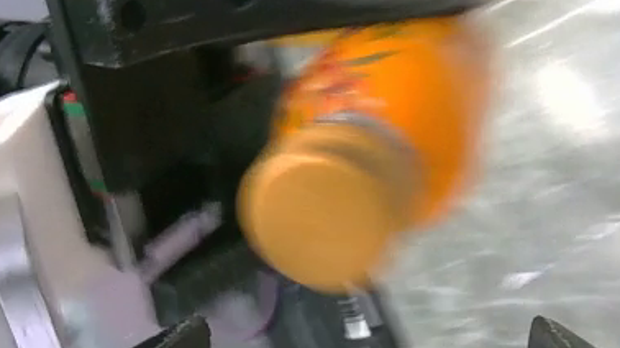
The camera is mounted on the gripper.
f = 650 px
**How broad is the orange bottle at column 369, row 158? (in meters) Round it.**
0.06

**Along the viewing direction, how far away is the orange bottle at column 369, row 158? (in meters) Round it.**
0.16

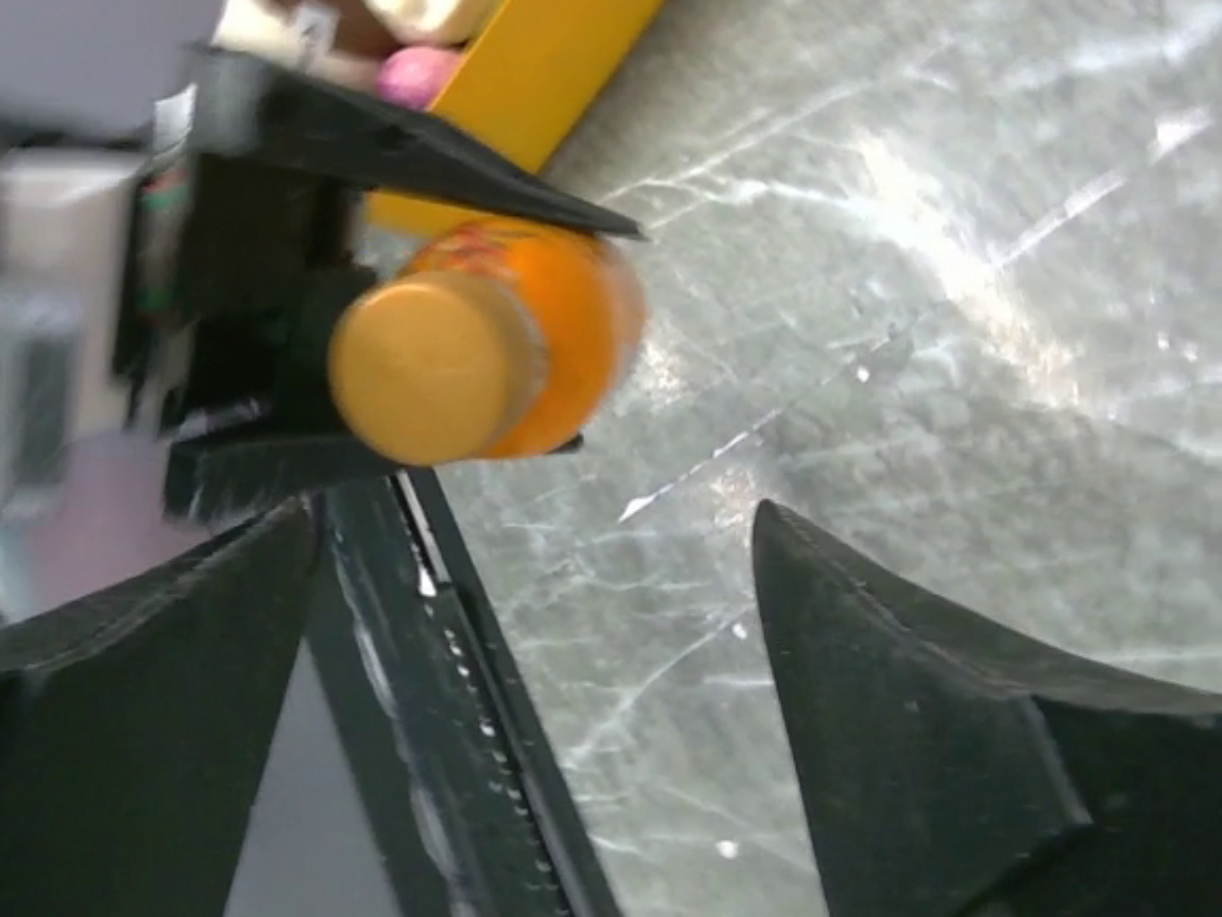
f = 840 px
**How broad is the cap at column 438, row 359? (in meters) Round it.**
0.04

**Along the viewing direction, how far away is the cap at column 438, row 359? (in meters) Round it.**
0.17

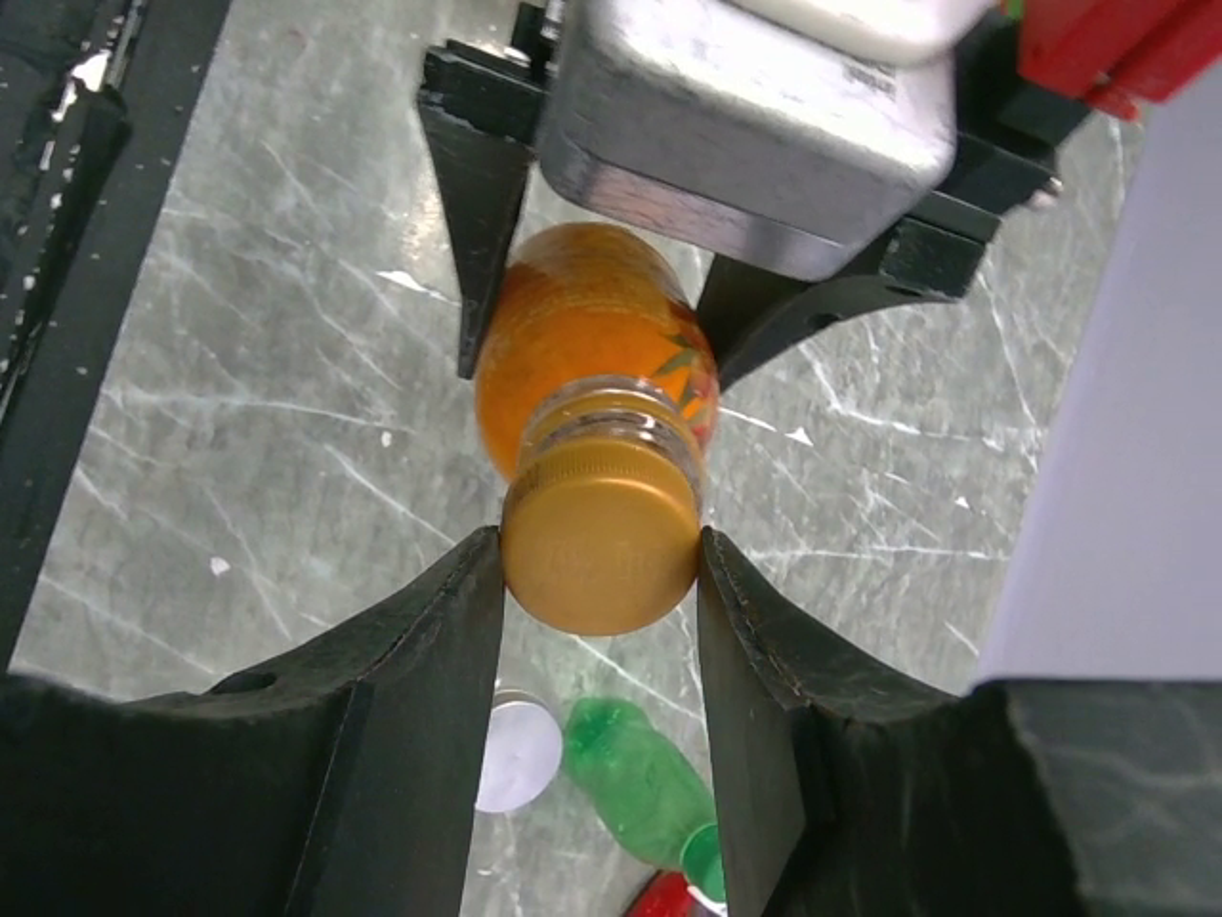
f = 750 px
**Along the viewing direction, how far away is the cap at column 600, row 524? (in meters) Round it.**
0.14

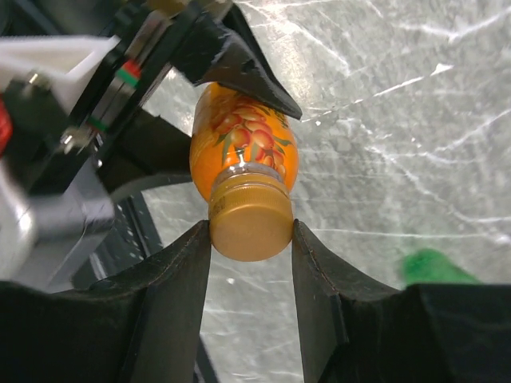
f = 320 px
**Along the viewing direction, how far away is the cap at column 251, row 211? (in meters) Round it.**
0.14

